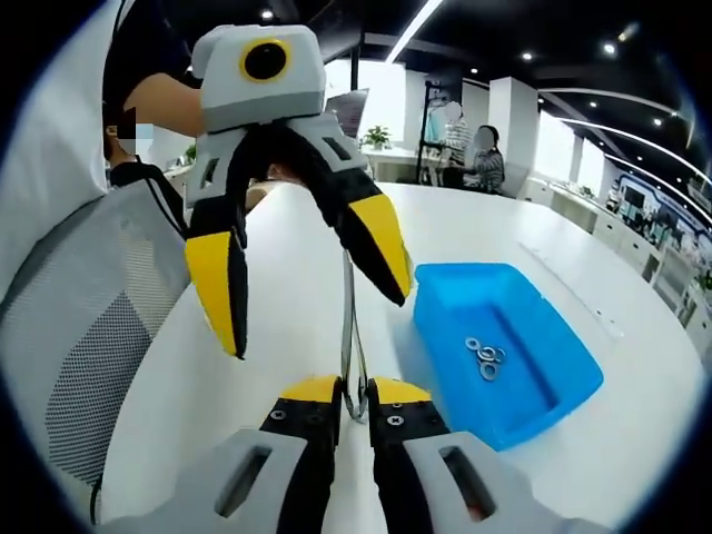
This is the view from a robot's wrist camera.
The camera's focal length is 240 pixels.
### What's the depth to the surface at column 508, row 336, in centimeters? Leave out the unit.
19.5

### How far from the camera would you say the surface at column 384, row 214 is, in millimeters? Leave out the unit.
99

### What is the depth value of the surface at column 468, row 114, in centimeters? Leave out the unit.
339.5

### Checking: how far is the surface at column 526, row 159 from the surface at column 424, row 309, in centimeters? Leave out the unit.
458.8

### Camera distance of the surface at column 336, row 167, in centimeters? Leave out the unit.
10.8

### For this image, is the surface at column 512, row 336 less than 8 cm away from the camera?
No

